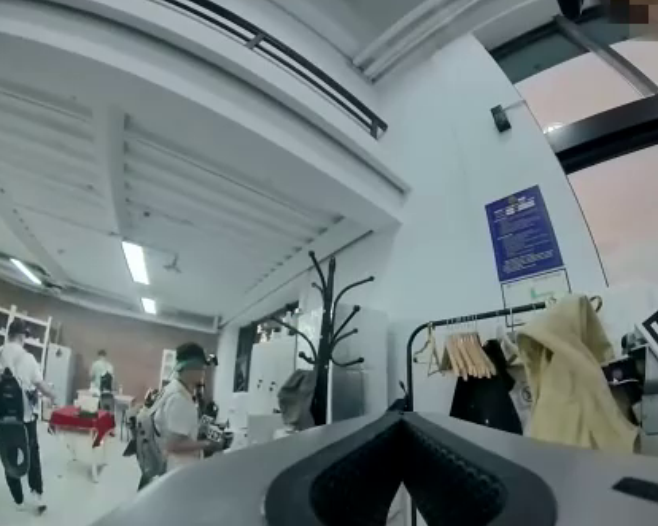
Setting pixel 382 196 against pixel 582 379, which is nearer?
pixel 582 379

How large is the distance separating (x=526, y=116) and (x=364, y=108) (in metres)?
1.568

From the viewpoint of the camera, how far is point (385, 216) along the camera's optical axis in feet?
5.354

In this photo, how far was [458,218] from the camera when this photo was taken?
1239mm

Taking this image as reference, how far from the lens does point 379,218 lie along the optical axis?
5.416 feet

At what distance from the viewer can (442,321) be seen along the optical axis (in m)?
0.907

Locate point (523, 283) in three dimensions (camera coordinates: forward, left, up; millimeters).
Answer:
(807, -826, -69)

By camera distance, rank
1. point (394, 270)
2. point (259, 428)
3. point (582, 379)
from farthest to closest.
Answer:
point (394, 270) > point (259, 428) > point (582, 379)

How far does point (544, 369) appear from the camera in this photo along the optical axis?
0.224 meters

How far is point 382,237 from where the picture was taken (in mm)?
1777

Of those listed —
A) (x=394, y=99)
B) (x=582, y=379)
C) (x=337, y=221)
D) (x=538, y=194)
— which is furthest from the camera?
(x=394, y=99)

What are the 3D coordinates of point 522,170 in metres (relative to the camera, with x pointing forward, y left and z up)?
(0.971, -0.968, 0.529)

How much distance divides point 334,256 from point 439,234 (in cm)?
114.0

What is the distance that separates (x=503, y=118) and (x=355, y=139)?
91.4cm

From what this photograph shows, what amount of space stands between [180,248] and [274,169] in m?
2.147

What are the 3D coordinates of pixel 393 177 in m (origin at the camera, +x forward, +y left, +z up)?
(1.651, -0.437, 0.626)

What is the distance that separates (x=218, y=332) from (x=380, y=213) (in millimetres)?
5393

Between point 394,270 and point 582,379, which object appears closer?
point 582,379

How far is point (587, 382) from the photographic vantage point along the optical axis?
14.3 cm

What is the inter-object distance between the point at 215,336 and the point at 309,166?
18.334 feet

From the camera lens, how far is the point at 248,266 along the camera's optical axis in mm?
3220

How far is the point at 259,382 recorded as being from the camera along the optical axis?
1.746 metres

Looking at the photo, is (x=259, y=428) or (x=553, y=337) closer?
(x=553, y=337)
